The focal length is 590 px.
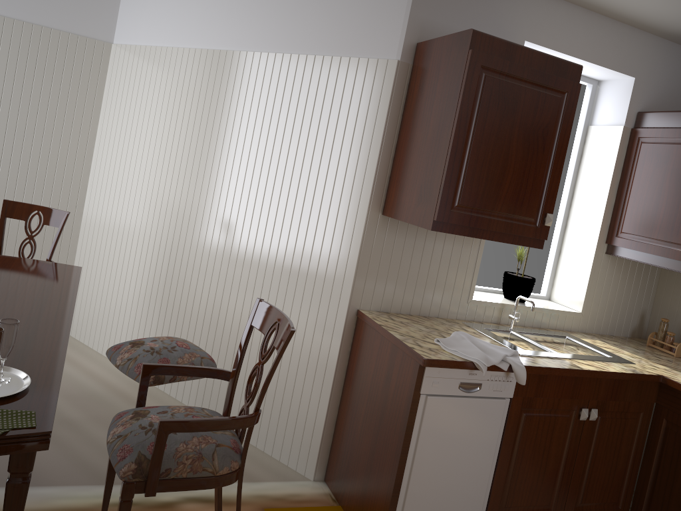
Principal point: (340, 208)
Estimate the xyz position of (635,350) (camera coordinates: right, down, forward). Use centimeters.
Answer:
(149, 72, 298)

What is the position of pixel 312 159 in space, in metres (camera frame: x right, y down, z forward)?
(-0.14, -0.24, 2.83)

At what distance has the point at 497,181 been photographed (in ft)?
7.59

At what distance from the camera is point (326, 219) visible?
9.04 feet

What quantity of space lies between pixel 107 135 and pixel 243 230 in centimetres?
140

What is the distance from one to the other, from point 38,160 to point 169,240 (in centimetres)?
115

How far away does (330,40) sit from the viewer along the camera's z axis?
9.27ft

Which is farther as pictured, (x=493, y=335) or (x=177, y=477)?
(x=493, y=335)

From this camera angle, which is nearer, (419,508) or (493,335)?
(419,508)

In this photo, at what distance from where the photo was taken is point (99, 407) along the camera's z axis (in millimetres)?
3000

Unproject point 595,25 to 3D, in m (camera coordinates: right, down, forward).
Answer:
(1.29, -0.92, 2.96)

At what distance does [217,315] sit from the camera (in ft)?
10.3

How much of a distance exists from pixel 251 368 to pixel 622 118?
2348mm

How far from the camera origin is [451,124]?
2245 mm

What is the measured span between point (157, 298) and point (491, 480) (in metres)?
2.07

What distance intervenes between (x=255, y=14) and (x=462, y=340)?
78.1 inches

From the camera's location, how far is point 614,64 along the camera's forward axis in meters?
3.04

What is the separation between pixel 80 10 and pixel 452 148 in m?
2.81

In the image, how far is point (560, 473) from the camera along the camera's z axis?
2474 mm

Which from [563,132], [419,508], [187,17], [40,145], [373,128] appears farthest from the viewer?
[40,145]

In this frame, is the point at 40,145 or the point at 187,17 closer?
the point at 187,17

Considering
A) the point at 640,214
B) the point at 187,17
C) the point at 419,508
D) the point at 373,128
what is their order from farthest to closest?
the point at 187,17 > the point at 640,214 > the point at 373,128 > the point at 419,508

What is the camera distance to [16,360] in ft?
5.06
